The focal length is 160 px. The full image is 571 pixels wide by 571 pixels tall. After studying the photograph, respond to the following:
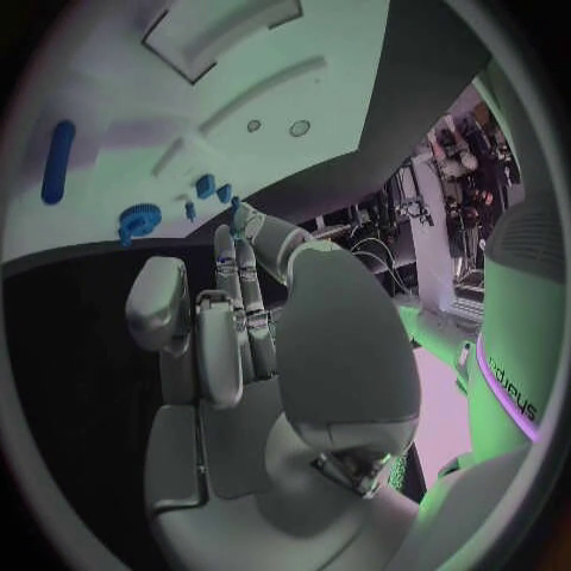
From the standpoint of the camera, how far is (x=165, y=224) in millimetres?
231

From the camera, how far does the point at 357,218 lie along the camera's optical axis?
3.969ft

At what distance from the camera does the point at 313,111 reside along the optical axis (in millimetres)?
119

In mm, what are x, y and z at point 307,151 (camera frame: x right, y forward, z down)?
(34, 187, -144)

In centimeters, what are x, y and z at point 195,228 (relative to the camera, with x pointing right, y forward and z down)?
(-19.1, 31.5, -9.8)

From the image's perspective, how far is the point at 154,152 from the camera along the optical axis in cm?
9.7

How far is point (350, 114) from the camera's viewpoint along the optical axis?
0.131m

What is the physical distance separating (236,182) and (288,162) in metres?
0.078

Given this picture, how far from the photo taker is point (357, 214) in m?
1.202

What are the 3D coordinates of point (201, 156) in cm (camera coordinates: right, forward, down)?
(-8.1, 13.0, -10.4)

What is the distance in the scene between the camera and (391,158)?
9.96 inches

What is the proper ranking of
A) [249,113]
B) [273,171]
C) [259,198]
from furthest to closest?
[259,198] > [273,171] > [249,113]

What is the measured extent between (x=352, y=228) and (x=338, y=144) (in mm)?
1300

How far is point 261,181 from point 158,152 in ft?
0.515

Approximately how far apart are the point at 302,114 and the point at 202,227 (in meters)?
0.299

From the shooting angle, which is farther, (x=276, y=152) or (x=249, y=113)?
(x=276, y=152)

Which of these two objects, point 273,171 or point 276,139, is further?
point 273,171

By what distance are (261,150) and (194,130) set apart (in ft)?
0.257

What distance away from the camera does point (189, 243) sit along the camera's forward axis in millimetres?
407

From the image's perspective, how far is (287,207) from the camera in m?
0.406

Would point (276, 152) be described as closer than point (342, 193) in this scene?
Yes

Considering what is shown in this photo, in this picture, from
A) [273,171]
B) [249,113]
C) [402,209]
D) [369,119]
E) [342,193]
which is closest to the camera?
[249,113]

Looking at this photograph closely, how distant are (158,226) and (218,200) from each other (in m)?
0.116
